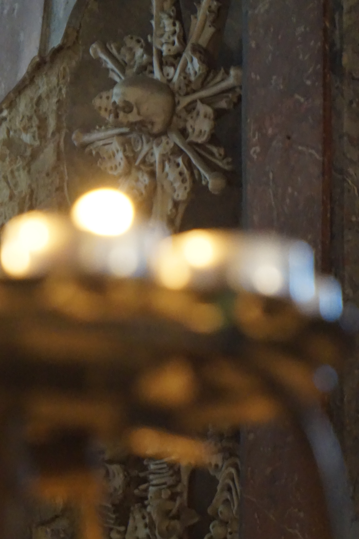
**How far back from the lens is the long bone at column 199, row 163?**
2.32 m

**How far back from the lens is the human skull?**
2.37 m

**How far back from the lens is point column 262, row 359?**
1.73 m

